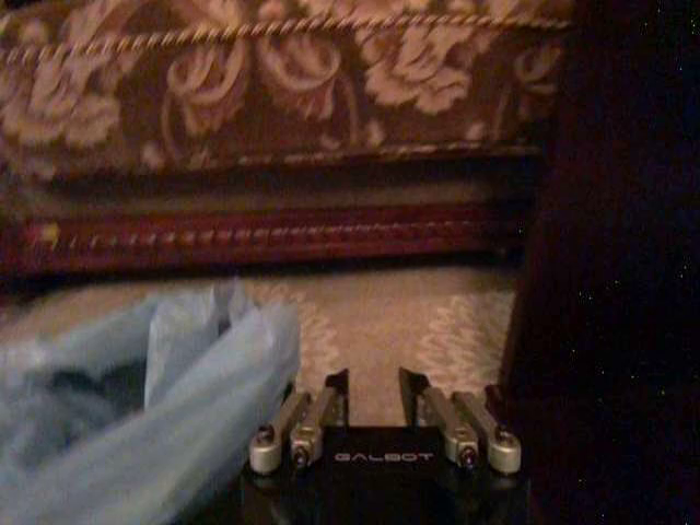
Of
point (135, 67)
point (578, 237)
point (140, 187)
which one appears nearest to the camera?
point (578, 237)

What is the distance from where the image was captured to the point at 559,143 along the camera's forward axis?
382mm

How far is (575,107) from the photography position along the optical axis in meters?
0.368

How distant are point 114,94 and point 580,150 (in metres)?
0.686

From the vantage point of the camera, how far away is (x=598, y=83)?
356 mm

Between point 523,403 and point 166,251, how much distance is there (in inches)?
28.49

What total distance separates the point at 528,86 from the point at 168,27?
0.629 metres

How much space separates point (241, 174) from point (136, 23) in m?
0.252

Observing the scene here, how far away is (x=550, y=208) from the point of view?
40.9 centimetres

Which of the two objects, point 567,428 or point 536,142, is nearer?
point 567,428

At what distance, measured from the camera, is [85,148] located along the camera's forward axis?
1.984ft

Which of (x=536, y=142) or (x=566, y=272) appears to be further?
(x=536, y=142)

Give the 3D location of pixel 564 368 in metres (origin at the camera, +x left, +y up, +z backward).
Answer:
(-0.293, -0.103, -0.490)

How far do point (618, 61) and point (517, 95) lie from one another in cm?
31.6

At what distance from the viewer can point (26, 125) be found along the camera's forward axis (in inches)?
23.03

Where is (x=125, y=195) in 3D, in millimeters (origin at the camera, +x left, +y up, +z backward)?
(471, 115, -728)

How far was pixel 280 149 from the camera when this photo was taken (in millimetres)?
633

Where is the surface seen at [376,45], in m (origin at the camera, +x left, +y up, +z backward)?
(-0.040, 0.286, -0.603)

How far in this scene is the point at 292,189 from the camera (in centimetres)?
76.0

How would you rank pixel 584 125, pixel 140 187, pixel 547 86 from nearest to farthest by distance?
pixel 584 125, pixel 547 86, pixel 140 187

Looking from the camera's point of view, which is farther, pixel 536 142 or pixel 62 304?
pixel 62 304

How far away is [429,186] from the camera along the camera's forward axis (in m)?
0.786

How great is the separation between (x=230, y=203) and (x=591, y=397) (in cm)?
69.9
